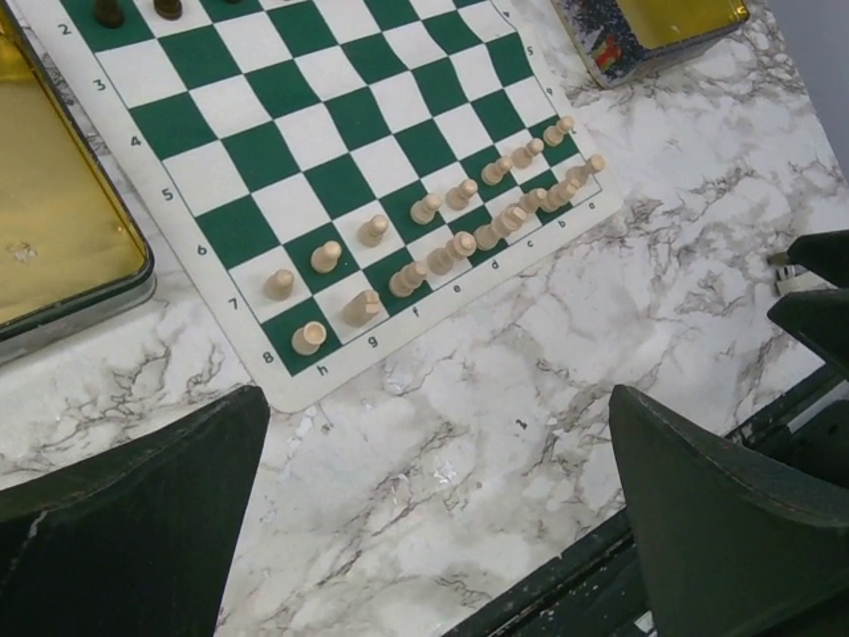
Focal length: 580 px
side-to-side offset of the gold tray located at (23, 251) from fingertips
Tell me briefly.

Should be 22 centimetres left.

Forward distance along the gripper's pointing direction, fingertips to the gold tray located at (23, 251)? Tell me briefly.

Still 14 centimetres.

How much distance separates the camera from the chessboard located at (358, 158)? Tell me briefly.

Maybe 39 centimetres.

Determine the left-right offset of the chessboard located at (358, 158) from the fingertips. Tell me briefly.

About 6 centimetres left, I think.

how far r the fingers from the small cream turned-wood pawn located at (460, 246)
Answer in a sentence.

The small cream turned-wood pawn located at (460, 246) is 22 centimetres away.

